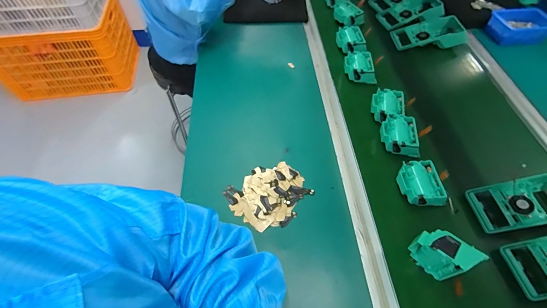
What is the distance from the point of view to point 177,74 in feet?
3.42

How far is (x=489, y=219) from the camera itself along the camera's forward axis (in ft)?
1.58

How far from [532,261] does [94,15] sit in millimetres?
1827

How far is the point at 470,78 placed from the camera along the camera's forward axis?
0.74 meters

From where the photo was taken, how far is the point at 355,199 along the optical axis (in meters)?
0.50

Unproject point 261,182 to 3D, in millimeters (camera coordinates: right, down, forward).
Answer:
(-23, 54, 512)

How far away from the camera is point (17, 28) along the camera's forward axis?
1293mm

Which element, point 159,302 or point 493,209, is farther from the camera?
point 493,209

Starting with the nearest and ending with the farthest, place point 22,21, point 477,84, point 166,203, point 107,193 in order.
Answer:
1. point 107,193
2. point 166,203
3. point 477,84
4. point 22,21

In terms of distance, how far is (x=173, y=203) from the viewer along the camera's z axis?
33.8 cm

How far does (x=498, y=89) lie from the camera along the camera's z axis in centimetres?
70.4

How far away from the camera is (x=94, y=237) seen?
229mm

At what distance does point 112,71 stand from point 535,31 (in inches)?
71.43

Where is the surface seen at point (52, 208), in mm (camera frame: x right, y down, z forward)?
(-173, 42, 215)

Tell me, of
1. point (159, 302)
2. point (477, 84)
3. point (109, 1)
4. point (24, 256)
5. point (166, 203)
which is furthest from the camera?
point (109, 1)

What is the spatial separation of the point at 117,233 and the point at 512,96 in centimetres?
90.2

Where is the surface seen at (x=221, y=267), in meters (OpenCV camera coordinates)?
(-0.059, 0.129, 0.313)

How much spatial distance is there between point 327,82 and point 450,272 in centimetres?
45.7

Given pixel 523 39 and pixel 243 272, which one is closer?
pixel 243 272

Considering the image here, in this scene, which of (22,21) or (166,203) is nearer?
(166,203)

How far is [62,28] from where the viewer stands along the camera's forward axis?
1356 millimetres

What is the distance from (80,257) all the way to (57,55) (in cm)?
167.7

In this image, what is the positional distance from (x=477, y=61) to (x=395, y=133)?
0.42 metres
